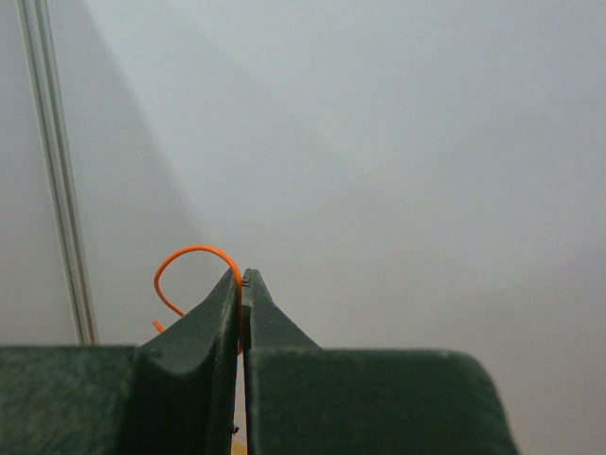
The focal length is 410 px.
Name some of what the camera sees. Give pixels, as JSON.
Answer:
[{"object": "thin orange cable", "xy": [202, 248]}]

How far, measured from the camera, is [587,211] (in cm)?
41.8

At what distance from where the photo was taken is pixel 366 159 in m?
0.490

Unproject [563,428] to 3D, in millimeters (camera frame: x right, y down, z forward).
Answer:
(298, 231, 499)

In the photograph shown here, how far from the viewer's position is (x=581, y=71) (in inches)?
15.07

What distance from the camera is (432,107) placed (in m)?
0.442

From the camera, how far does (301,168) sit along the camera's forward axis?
1.730ft

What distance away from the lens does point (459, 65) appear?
1.376ft

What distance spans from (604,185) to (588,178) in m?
0.014

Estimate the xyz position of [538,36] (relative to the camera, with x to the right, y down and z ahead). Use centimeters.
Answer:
(21.0, -17.2, 38.7)

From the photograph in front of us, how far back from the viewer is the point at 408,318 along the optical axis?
0.535 metres

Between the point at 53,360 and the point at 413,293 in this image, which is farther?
the point at 413,293

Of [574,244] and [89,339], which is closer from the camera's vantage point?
[574,244]

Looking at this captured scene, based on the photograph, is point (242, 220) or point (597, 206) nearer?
point (597, 206)

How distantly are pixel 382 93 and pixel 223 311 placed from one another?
1.346 feet

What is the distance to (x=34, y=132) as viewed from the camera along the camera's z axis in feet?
2.174

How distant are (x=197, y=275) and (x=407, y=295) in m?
0.336

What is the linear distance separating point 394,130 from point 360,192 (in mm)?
84
